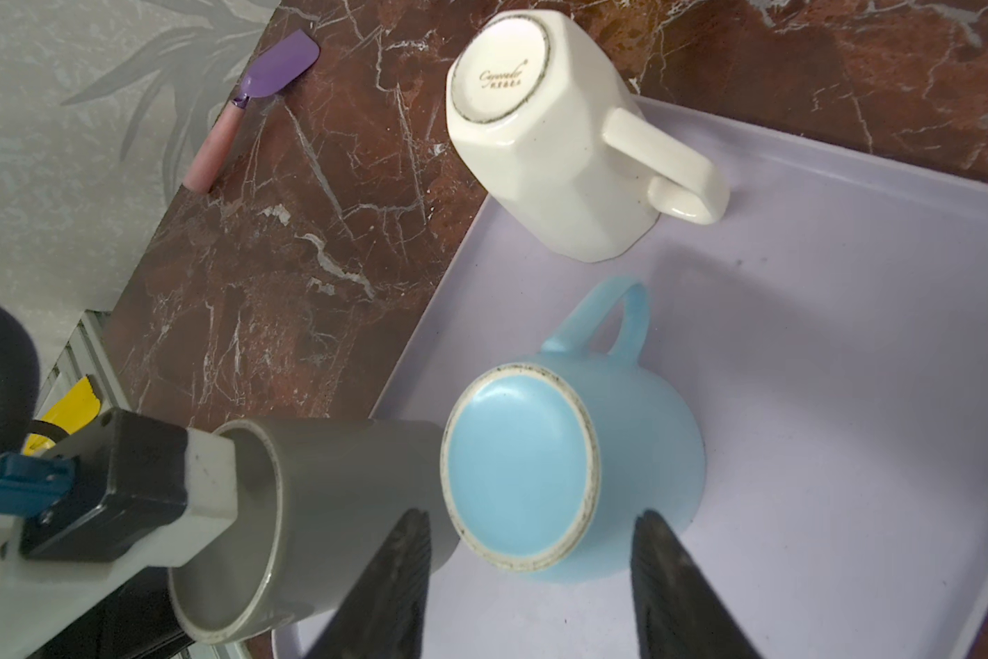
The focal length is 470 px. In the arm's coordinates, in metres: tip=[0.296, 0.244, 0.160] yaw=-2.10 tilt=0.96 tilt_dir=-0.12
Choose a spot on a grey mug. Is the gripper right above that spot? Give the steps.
Grey mug: at (336, 493)
Spot straight below the gripper: (598, 511)
Error right in the image ≈ -0.122 m
Error up in the image ≈ 0.002 m
Image right, in the arm's axes = (cos(yaw), sin(yaw)) = (cos(-2.10), sin(-2.10)) = (-0.505, -0.863)
Image up, in the arm's axes = (-sin(yaw), cos(yaw)) = (0.863, -0.505)
Move = error right · image right + error up · image up = -0.122 · (-0.505, -0.863) + 0.002 · (0.863, -0.505) = (0.063, 0.104) m
Goal = tip + move = (0.296, 0.244) + (0.063, 0.104) = (0.359, 0.348) m
Length of the move = √(0.063² + 0.104²) = 0.122 m
Lined up (within 0.02 m)? 0.122 ≥ 0.02, so no
